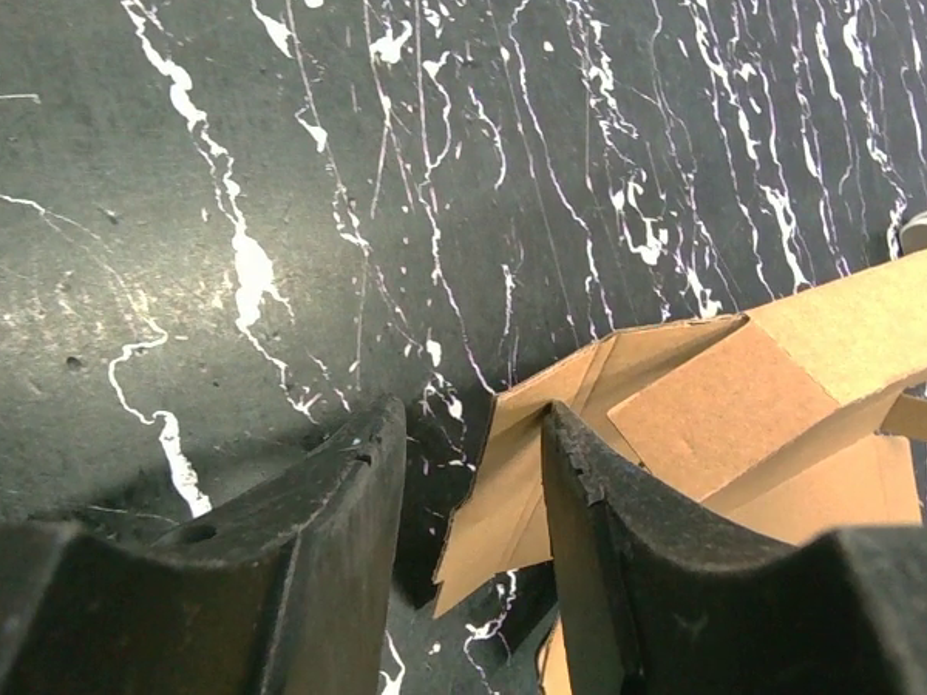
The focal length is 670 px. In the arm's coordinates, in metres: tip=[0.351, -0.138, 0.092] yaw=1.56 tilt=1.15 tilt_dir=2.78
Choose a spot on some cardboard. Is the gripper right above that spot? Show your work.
Cardboard: at (726, 400)
Where the gripper would land: (321, 416)
Error right in the image ≈ 0.042 m
Error up in the image ≈ 0.002 m
Image right, in the arm's axes = (cos(yaw), sin(yaw)) = (cos(1.56), sin(1.56)) = (0.011, 1.000)
Image up, in the arm's axes = (-sin(yaw), cos(yaw)) = (-1.000, 0.011)
Move = error right × image right + error up × image up = 0.042 × (0.011, 1.000) + 0.002 × (-1.000, 0.011) = (-0.002, 0.042) m
Goal = tip + move = (0.351, -0.138) + (-0.002, 0.042) = (0.349, -0.096) m
Distance to move = √((-0.002)² + 0.042²) = 0.042 m
Lined up (within 0.02 m)? 0.042 ≥ 0.02, so no
